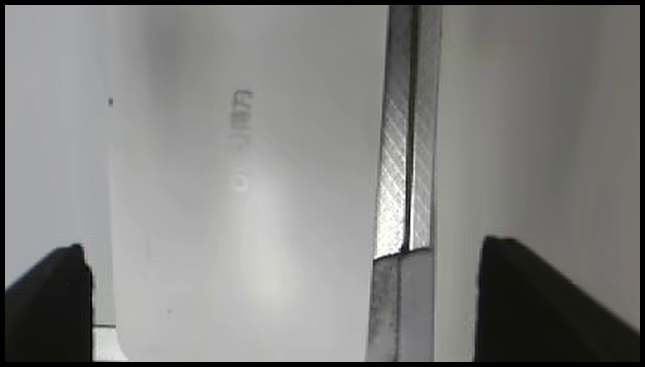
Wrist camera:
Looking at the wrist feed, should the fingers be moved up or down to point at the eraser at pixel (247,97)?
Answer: up
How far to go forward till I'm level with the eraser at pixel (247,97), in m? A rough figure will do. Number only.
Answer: 0.06
